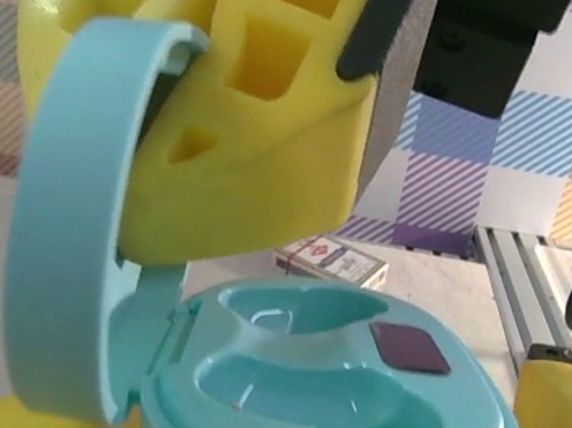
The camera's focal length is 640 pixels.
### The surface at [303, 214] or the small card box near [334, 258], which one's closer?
the surface at [303, 214]

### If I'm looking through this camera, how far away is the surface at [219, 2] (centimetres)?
8.3 cm

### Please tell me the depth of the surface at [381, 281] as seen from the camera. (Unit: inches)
23.0 in

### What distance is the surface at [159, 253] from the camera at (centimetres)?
8.4 cm

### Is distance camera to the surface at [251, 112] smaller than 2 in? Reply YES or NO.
NO

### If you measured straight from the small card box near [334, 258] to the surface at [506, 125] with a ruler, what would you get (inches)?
9.8 in

